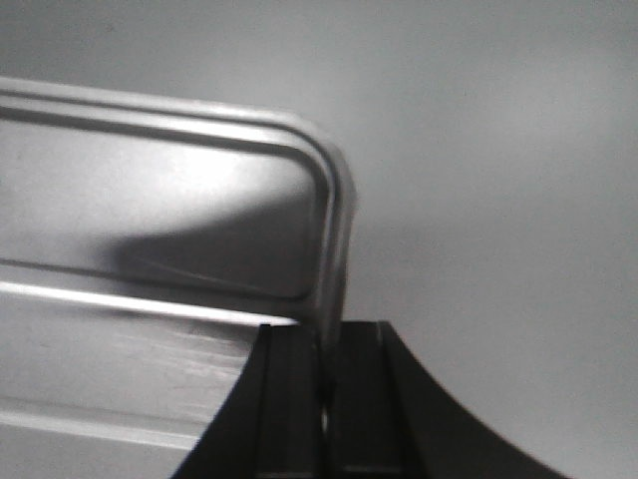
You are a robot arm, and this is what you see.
Operator: Can you tell how far point (195, 304) is from the camera, in centimetres? Return JSON.
Robot: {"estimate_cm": 13.4}
Operator: Looking at this photo, is point (464, 459) farther from the camera than point (152, 326)? Return JSON.
Robot: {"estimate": false}
Operator: Distance from camera to point (355, 447): does it exceed 3.2cm? Return JSON.
Robot: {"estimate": true}
Operator: camera to point (202, 330) distance pls
Give it in centimetres. Return JSON.
Robot: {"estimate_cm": 13.8}
Operator: Range to point (165, 372), in centimetres? Return JSON.
Robot: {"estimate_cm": 14.4}
